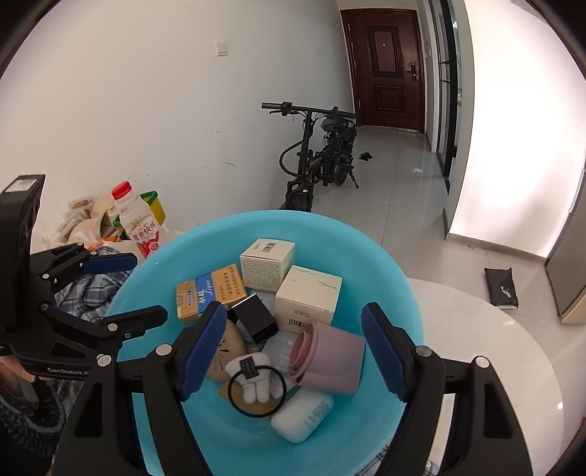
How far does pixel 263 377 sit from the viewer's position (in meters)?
0.18

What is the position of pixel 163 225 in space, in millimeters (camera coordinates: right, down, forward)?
(-339, -55, 526)

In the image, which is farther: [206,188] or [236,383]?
[206,188]

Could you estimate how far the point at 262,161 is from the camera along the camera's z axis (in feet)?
4.60

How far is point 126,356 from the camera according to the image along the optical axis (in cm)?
16.5

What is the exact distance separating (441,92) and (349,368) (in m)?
3.02

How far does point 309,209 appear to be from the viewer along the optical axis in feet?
4.26

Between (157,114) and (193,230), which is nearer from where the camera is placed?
(193,230)

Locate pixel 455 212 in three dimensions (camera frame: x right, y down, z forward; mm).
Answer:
(1030, -211, 1132)

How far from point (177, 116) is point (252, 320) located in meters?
0.96

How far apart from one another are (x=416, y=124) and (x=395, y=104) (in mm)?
474

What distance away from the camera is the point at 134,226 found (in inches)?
13.07

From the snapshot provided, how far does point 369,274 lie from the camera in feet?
0.67

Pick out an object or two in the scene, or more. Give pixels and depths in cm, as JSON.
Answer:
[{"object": "white worktop", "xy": [476, 330], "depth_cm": 21.4}]

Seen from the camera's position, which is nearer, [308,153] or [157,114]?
[157,114]

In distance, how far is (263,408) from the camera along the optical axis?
6.71 inches

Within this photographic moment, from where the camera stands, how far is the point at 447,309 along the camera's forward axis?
25.2cm

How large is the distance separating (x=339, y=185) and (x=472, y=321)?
73.87 inches
